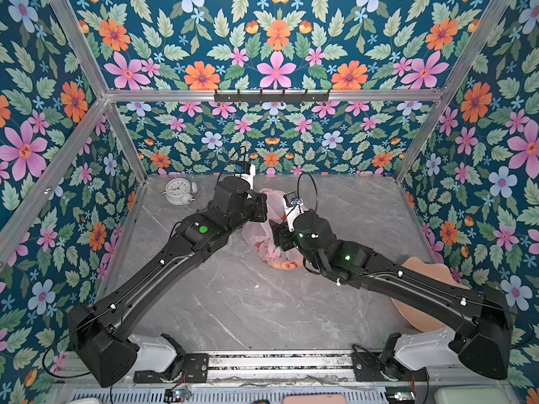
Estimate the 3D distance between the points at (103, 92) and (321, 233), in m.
0.885
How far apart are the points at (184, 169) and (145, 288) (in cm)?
87.2
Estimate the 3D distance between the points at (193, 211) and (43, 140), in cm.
53.9
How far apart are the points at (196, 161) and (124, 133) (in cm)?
30.3
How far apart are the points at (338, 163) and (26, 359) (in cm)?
122.8
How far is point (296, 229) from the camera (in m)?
0.543
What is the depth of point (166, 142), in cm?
112.6
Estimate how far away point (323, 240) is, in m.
0.528
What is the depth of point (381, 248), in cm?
99.9
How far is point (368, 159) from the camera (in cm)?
120.1
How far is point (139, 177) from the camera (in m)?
1.244
